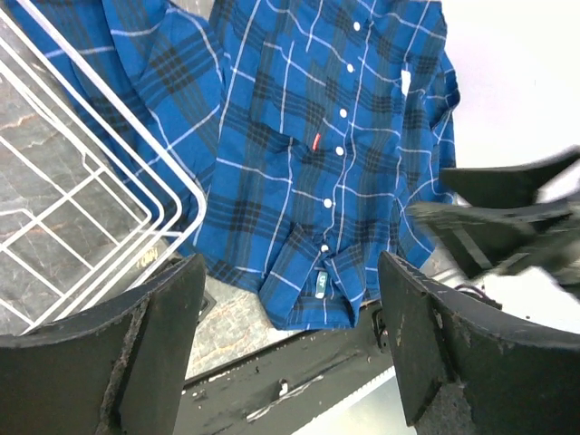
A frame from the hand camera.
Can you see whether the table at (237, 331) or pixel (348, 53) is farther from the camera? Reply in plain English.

Between the table at (237, 331) and pixel (348, 53), the one lying at greater depth is pixel (348, 53).

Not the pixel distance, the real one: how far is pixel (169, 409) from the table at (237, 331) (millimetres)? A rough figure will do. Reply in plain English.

The vector from pixel (169, 409) to the table at (237, 331) has a length of 326mm.

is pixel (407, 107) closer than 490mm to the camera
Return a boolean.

False

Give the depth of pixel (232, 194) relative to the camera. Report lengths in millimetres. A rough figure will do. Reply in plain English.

The estimated depth of pixel (232, 194) from the camera is 427mm.

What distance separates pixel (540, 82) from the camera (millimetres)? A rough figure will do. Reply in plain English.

Measured from the camera, pixel (540, 82) is 677mm away.

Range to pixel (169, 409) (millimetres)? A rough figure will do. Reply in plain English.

The picture puts pixel (169, 409) at a depth of 108mm.

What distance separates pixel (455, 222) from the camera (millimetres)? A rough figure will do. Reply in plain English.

From where the picture was taken, pixel (455, 222) is about 278mm away.

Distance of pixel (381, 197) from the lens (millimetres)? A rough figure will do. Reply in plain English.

Relative to the camera, pixel (381, 197) sits at a depth of 575mm.

